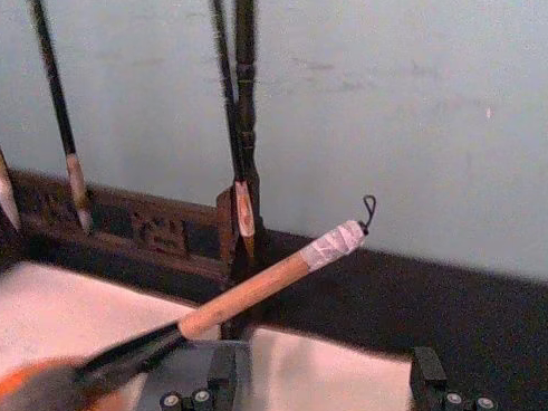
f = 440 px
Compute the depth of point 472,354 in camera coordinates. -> I'd estimate 323 mm.
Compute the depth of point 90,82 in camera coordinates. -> I'd estimate 521 mm.
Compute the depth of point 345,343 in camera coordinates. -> I'd estimate 337 mm.
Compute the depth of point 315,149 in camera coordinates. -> I'd estimate 445 mm.
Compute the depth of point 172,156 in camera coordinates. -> I'd estimate 521 mm.
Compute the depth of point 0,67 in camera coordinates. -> I'd estimate 566 mm.
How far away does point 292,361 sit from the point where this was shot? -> About 323 mm.
